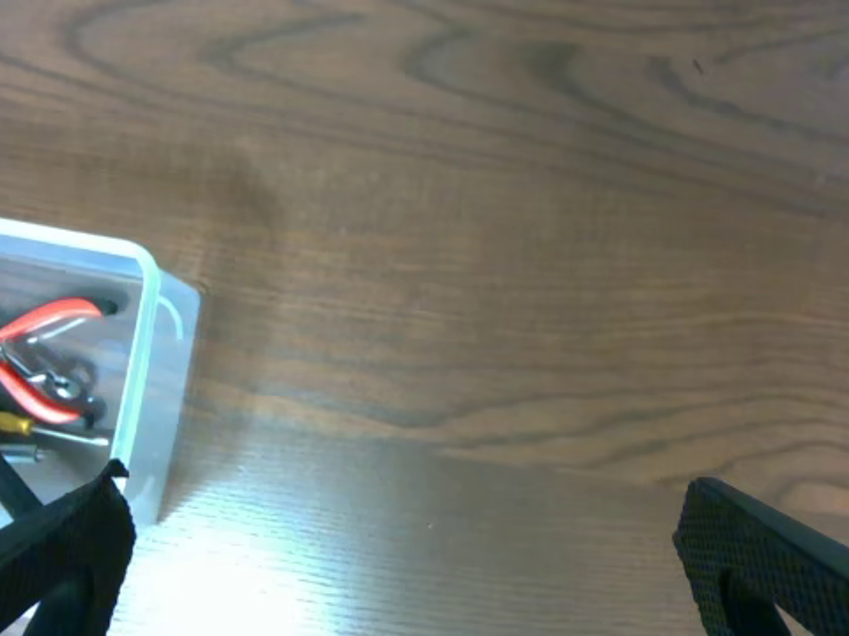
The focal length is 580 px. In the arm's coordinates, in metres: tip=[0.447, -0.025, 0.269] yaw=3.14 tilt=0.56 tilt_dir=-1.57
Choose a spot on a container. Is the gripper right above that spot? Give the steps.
Container: at (9, 265)
Where the gripper would land: (404, 424)
Offset right in the image: about -0.267 m
Offset up in the image: about 0.104 m
Image right, in the arm's axes = (cos(yaw), sin(yaw)) = (cos(3.14), sin(3.14)) = (-1.000, 0.002)
Image up, in the arm's axes = (-sin(yaw), cos(yaw)) = (-0.002, -1.000)
Move = offset right * image right + offset up * image up = -0.267 * (-1.000, 0.002) + 0.104 * (-0.002, -1.000) = (0.267, -0.105) m
Goal = tip + move = (0.447, -0.025) + (0.267, -0.105) = (0.714, -0.130) m
Length of the move = sqrt(0.267^2 + (-0.105)^2) = 0.287 m
Lined up (within 0.02 m)? 0.287 >= 0.02, so no
